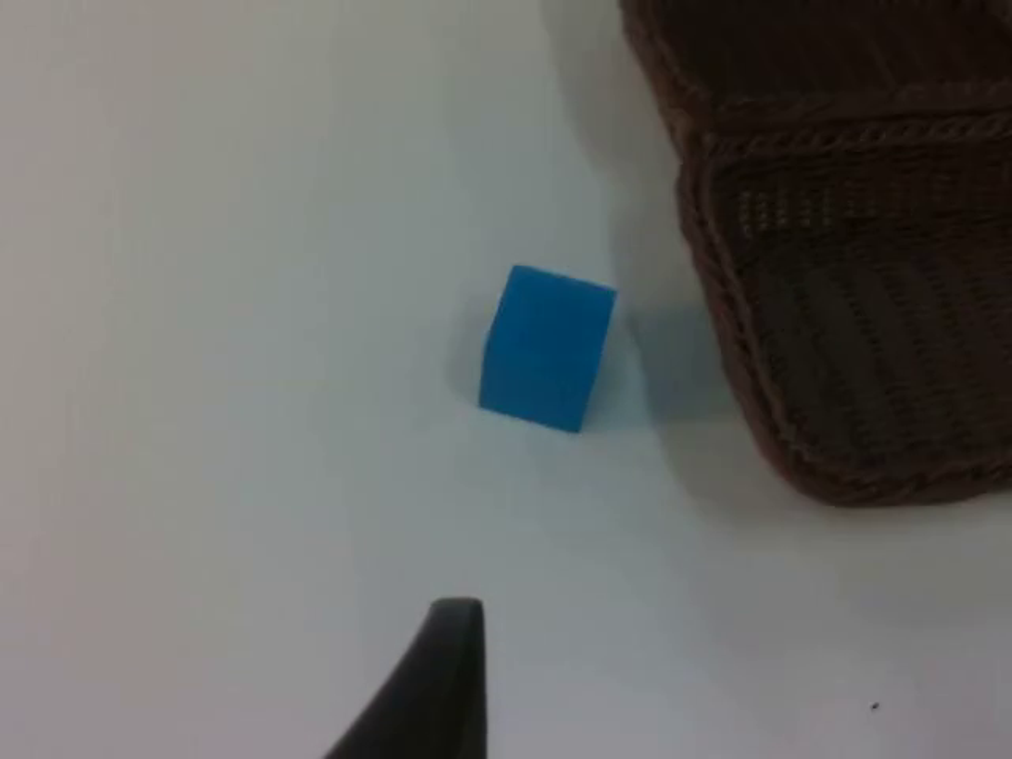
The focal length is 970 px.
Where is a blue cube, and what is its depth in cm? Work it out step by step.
Pixel: (546, 350)
Edge pixels: (524, 419), (564, 276)
Size in the image = sqrt((564 - 524)^2 + (419 - 276)^2) = 148 px
Real size ≈ 6.8 cm
Distance = focal length * real size / size in the image = 970 * 6.8 / 148 = 44.6 cm
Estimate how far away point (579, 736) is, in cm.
38.1
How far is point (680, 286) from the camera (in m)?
0.50
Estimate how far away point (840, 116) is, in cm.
46.9
